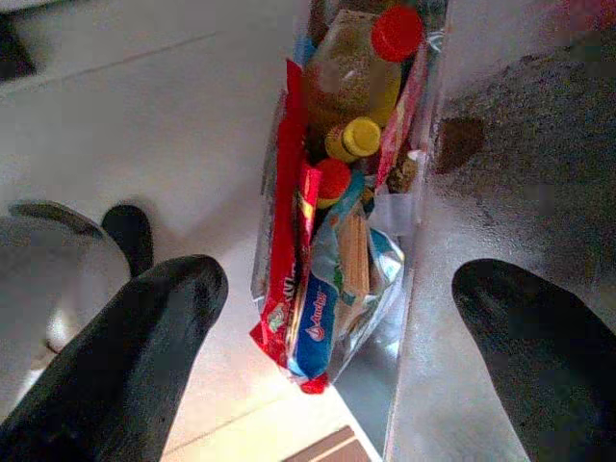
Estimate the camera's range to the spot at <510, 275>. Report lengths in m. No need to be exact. 0.08
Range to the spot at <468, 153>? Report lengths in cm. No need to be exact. 12
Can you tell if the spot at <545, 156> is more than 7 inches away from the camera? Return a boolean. false
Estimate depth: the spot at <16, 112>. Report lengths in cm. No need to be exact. 53
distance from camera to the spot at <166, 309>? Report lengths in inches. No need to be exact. 3
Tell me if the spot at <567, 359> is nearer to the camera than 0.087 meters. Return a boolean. true
